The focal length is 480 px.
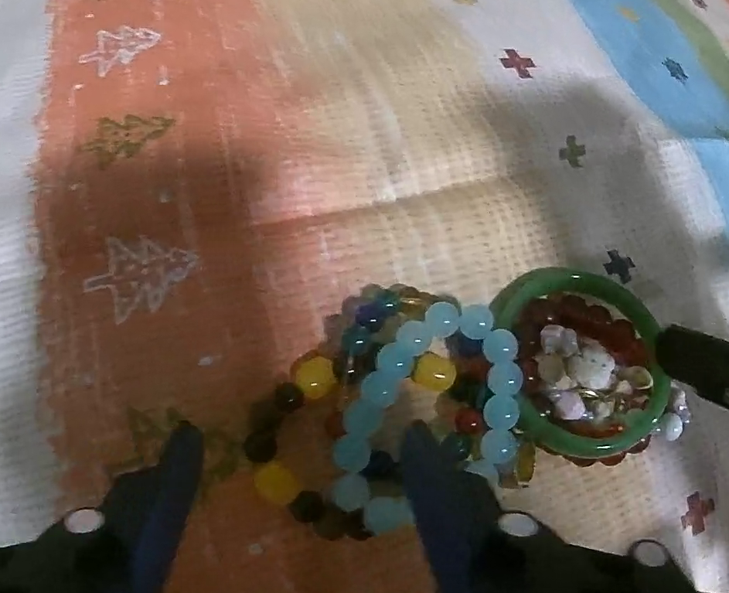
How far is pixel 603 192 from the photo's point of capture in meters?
0.195

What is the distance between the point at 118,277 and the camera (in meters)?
0.150

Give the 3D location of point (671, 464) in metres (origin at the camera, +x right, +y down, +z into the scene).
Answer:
(0.130, 0.066, 0.159)

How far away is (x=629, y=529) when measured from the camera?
14.8cm

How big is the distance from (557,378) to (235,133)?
155mm

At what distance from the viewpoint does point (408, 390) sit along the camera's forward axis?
155 mm

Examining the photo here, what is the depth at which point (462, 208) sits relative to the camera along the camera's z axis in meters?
0.181

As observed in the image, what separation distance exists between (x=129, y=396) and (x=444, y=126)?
0.162m

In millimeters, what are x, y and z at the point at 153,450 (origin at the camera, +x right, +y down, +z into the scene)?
(-64, 48, 131)

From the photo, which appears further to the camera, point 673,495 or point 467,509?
point 673,495

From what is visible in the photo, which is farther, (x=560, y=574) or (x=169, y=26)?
(x=169, y=26)

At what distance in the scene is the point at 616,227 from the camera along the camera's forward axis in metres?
0.191

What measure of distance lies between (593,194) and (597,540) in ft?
0.471

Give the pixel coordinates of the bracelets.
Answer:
(417, 410)

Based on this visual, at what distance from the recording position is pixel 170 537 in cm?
7.9

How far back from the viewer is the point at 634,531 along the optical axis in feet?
0.486

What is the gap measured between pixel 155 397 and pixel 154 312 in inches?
1.14

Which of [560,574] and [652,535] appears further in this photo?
[652,535]
